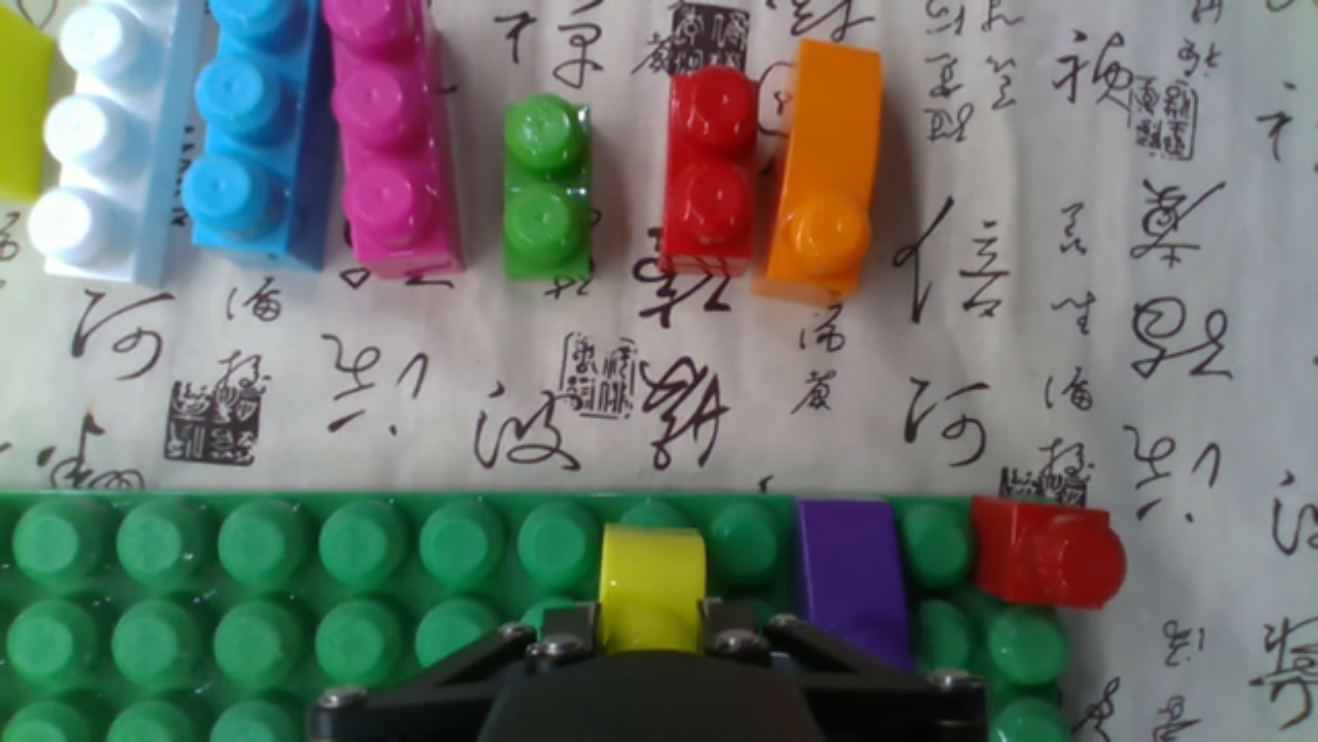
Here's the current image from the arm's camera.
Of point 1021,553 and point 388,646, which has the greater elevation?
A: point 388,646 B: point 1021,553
B: point 1021,553
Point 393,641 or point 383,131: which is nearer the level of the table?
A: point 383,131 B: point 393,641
B: point 393,641
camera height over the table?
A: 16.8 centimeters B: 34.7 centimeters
B: 34.7 centimeters
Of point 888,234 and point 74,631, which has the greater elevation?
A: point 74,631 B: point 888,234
A: point 74,631
